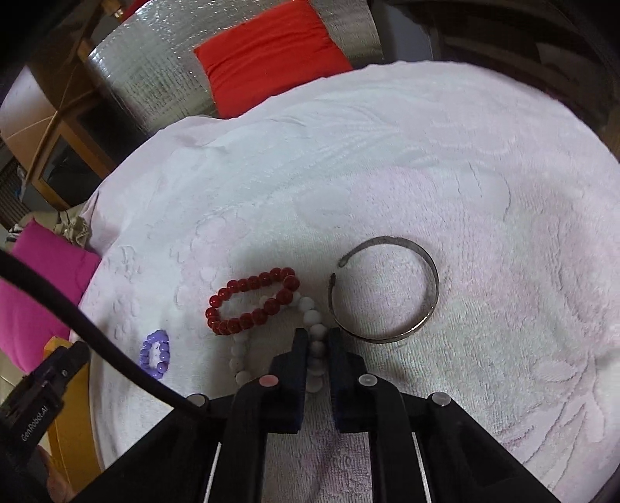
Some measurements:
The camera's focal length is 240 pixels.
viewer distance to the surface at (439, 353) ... 0.10 metres.
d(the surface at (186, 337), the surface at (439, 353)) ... 0.18 metres.
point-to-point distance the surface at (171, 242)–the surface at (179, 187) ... 0.14 metres.
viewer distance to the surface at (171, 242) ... 0.23 metres.
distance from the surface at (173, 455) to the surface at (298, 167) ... 0.22 metres.
